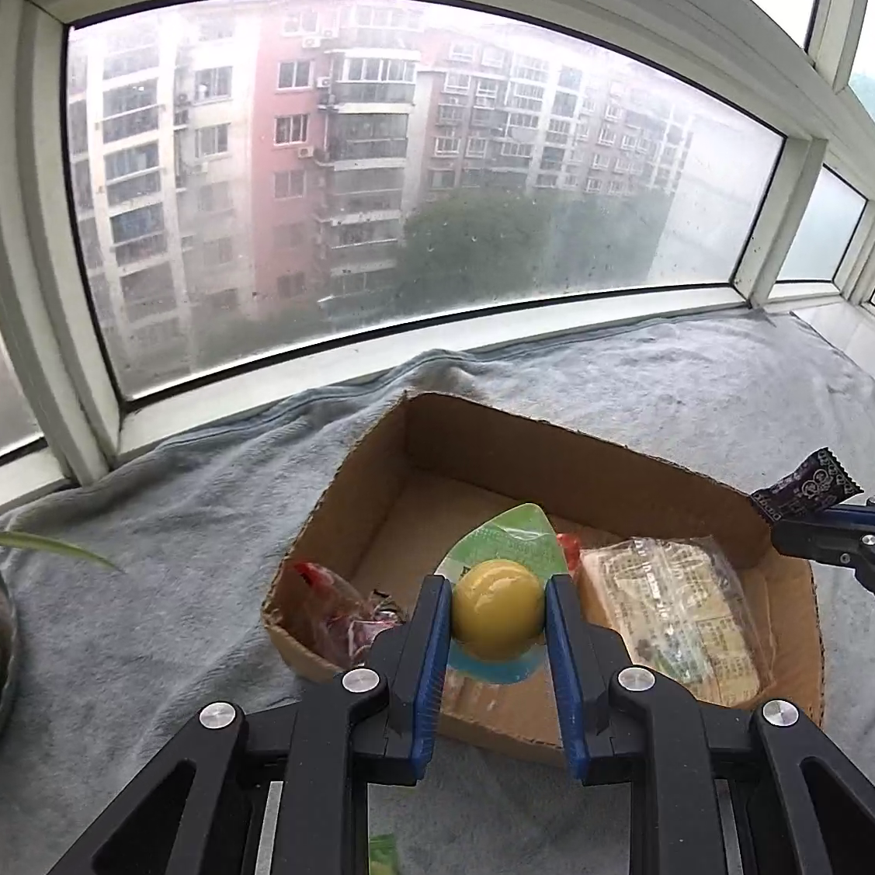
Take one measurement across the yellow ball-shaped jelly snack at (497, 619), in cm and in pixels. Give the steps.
Actual size ≈ 2.5 cm
Opposite edges: (497, 559), (497, 661)
Apparent size = 661 - 559 = 102 px
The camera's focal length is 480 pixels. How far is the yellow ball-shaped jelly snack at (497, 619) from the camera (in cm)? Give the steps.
Distance from the camera = focal length × actual size / apparent size = 480 × 2.5 / 102 = 11.8 cm
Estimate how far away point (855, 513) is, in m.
0.17
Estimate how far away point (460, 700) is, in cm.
21.0
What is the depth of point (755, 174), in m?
0.52
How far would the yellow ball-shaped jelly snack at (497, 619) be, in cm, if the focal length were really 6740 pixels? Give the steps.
Distance from the camera = focal length × actual size / apparent size = 6740 × 2.5 / 102 = 165.2 cm
